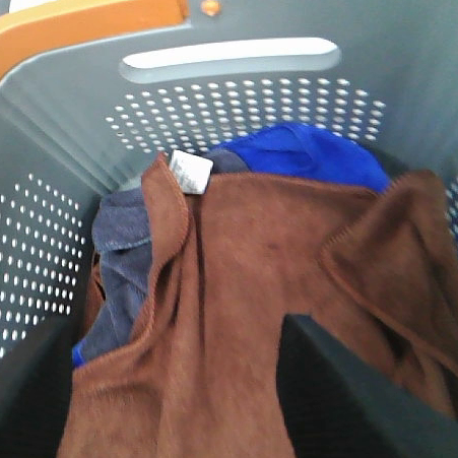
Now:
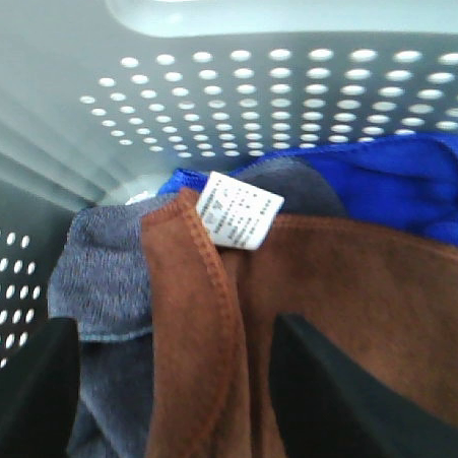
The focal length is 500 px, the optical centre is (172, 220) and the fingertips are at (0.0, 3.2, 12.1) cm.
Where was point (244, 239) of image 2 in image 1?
[195, 186]
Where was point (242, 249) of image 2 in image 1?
[195, 194]
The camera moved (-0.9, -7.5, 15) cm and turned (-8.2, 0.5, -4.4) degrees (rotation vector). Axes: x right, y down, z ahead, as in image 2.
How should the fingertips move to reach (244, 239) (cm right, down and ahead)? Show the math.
In image 1: (195, 186)
Lens distortion: small
Without the rotation = (195, 186) rotated by (8.2, -0.5, 4.4) degrees = (196, 115)
Disparity in y = 115 - 239 = -124 px
Pixels from centre = 115 - 220 = -105 px
Depth = (focal length * move down - pixels from centre * move ahead) / disparity = (500 * (-7.5) - (-105) * 15) / (-124) = (-3750 - (-1575)) / (-124) = -2175 / (-124) = 17.5 cm
Right of the camera = (x - centre x) * depth / focal length = (244 - 172) * 17.5 / 500 = 2.5 cm
Down from the camera = (y - centre y) * depth / focal length = (239 - 220) * 17.5 / 500 = 0.7 cm
From the fingertips = (right, down, depth) - fingertips = (2.5, 0.7, 17.5) - (0.0, 3.2, 12.1) = (2.5, -2.5, 5.4) cm
Between the fingers? no
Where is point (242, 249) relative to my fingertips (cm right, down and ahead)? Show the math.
In image 1: (195, 194)
Lens distortion: small
Without the rotation = (195, 194) rotated by (8.2, -0.5, 4.4) degrees = (196, 123)
Disparity in y = 123 - 249 = -126 px
Pixels from centre = 123 - 220 = -97 px
Depth = (focal length * move down - pixels from centre * move ahead) / disparity = (500 * (-7.5) - (-97) * 15) / (-126) = (-3750 - (-1455)) / (-126) = -2295 / (-126) = 18.2 cm
Right of the camera = (x - centre x) * depth / focal length = (242 - 172) * 18.2 / 500 = 2.5 cm
Down from the camera = (y - centre y) * depth / focal length = (249 - 220) * 18.2 / 500 = 1.1 cm
From the fingertips = (right, down, depth) - fingertips = (2.5, 1.1, 18.2) - (0.0, 3.2, 12.1) = (2.5, -2.1, 6.1) cm
Between the fingers? no
